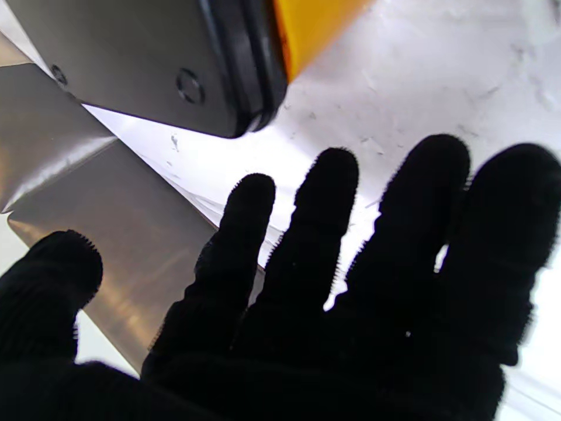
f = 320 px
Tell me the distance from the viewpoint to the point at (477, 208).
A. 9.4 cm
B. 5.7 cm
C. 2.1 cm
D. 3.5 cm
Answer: A. 9.4 cm
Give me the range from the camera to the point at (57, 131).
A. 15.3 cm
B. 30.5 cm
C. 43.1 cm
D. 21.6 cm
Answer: C. 43.1 cm
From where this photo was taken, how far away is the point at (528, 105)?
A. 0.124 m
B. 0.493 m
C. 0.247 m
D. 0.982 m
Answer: A. 0.124 m
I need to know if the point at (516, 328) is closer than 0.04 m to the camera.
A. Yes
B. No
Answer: B. No
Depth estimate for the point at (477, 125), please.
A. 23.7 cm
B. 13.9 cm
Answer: B. 13.9 cm
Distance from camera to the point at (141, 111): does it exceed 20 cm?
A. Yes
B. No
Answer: B. No
